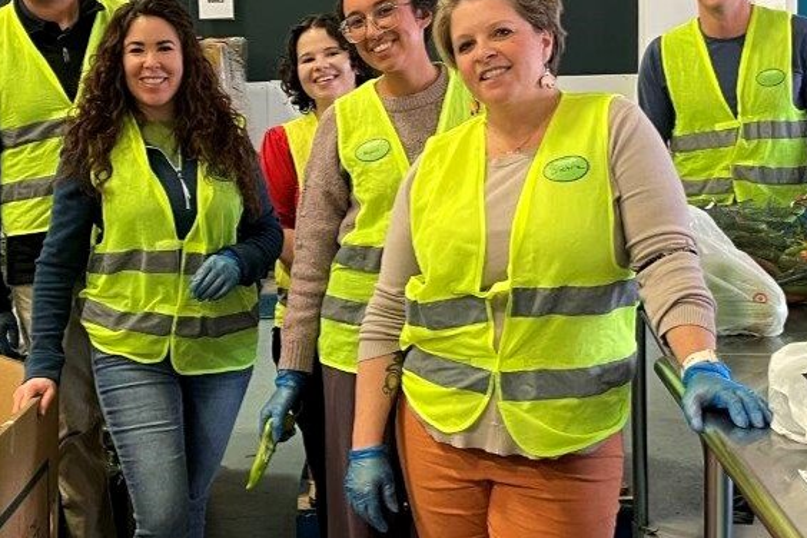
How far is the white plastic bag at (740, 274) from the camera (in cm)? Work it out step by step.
Opposite edges: (695, 206), (730, 337)
Real span ≈ 24.4 cm
Span in pixels = sqrt((730 - 695)^2 + (337 - 206)^2) = 136 px
Focal length ≈ 1290 px
Depth = focal length * real span / span in pixels = 1290 * 24.4 / 136 = 231.4 cm
